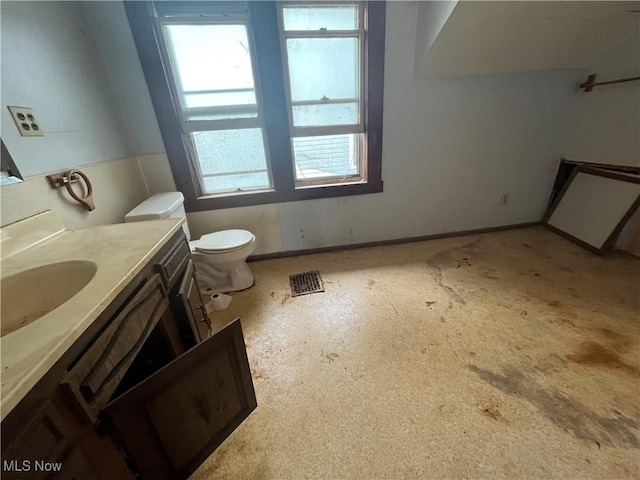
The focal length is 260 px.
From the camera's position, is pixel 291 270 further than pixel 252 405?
Yes

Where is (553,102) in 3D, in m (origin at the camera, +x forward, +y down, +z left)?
(2.28, -1.20, -2.04)

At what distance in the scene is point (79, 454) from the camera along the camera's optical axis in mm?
546

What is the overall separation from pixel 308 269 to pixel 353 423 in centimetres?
128

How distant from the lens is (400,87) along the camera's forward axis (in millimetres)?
2031

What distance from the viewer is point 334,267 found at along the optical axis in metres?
2.26

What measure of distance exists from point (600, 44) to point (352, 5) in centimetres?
191

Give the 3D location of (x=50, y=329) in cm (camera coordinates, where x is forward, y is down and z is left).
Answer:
(54, 19, 56)

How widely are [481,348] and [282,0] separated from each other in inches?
97.3

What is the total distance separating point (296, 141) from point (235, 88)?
57 centimetres

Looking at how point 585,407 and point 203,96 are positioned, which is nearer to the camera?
point 585,407

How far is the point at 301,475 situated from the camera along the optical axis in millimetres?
961

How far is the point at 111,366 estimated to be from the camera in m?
0.66

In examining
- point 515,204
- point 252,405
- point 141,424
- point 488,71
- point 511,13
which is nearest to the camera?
point 141,424

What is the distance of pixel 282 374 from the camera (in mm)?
1345

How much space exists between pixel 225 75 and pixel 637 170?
3187 mm

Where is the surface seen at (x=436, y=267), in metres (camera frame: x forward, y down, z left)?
(2.17, 0.23, -0.97)

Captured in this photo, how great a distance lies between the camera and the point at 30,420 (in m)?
0.44

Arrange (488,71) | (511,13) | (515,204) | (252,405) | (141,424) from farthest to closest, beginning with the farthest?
1. (515,204)
2. (488,71)
3. (511,13)
4. (252,405)
5. (141,424)

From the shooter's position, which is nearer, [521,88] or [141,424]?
[141,424]

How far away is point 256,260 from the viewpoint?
7.93ft

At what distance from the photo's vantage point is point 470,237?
262 centimetres

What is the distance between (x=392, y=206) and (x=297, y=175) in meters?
0.92
